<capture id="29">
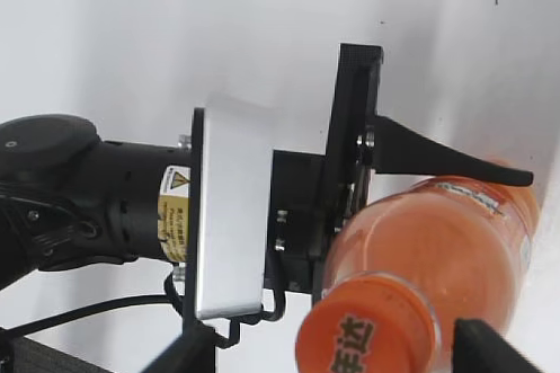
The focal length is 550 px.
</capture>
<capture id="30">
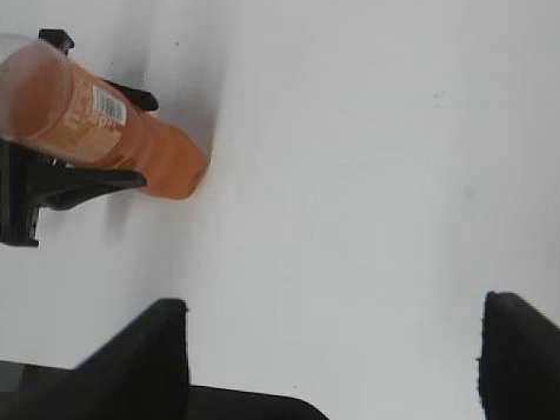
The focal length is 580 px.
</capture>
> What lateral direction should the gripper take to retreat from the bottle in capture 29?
left
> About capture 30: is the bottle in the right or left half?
left
